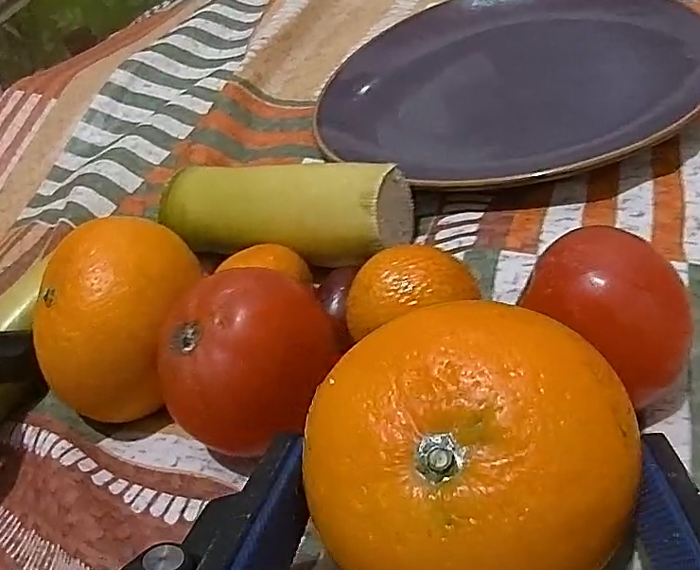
Q: Work out how far pixel (x=225, y=295) is from pixel (x=302, y=9).
A) 44.0 centimetres
B) 27.4 centimetres
A: B) 27.4 centimetres
Q: In this picture, how far from the camera is the red tomato at (x=612, y=307)?
A) 11.7 centimetres
B) 16.7 centimetres
A: A) 11.7 centimetres
Q: Depth estimate for pixel (x=225, y=295), please.
A) 63.1 centimetres
B) 6.9 centimetres
C) 14.5 centimetres
D) 30.2 centimetres
A: C) 14.5 centimetres
Q: What's the depth to pixel (x=69, y=227)?
A) 28.4 centimetres
B) 53.7 centimetres
A: A) 28.4 centimetres
Q: For this image, determine the depth of pixel (x=283, y=94).
A) 78.6 centimetres
B) 50.0 centimetres
C) 31.8 centimetres
A: C) 31.8 centimetres
Q: From where this photo was taken, how far away is pixel (x=232, y=335)?
A) 13.8 centimetres
B) 45.2 centimetres
C) 7.6 centimetres
D) 25.0 centimetres
A: A) 13.8 centimetres
Q: What is the distance between the camera and pixel (x=289, y=148)?
A) 27.6 centimetres
B) 55.2 centimetres
A: A) 27.6 centimetres
Q: Is pixel (x=451, y=393) or pixel (x=302, y=9) the nearer one?
A) pixel (x=302, y=9)
B) pixel (x=451, y=393)
A: B) pixel (x=451, y=393)
